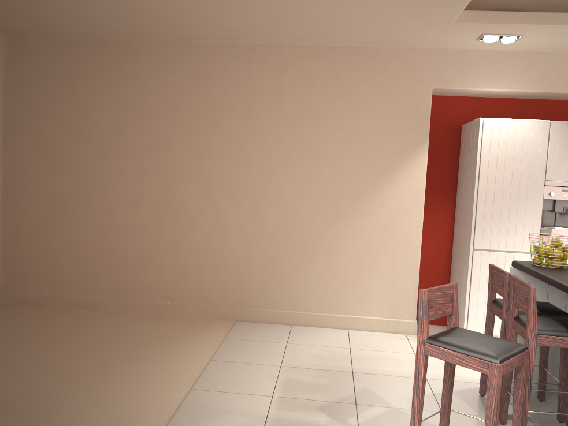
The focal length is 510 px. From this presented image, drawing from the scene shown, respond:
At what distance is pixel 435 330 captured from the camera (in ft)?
18.5

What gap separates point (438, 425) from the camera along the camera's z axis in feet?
11.3

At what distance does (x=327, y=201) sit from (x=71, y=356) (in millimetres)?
2856

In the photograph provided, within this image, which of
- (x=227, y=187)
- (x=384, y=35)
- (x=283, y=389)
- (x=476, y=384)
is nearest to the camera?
(x=283, y=389)

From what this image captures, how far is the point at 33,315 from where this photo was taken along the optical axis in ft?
18.0

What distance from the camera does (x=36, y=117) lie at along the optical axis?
5.70 m

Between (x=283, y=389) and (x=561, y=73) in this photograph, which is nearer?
(x=283, y=389)

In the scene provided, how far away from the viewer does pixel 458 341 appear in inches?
108

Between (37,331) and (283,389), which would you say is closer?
(283,389)

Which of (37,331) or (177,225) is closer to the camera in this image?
(37,331)

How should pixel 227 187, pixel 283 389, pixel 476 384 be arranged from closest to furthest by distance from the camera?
pixel 283 389, pixel 476 384, pixel 227 187

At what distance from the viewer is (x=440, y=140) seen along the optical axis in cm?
572

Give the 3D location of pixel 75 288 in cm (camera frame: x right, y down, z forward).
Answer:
(-236, 86, 579)

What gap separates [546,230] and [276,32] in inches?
128

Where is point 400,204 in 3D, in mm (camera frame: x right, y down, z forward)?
(1220, -88, 5386)

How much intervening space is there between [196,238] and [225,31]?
2180mm

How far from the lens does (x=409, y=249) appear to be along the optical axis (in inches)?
213

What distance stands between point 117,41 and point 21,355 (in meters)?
3.33

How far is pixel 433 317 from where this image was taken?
2.89 meters

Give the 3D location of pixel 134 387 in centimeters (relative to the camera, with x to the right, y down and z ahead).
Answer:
(-111, 130, 381)

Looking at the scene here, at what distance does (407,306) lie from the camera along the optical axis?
545 centimetres

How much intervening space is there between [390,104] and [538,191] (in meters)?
1.68

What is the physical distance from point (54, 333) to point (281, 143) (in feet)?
9.67
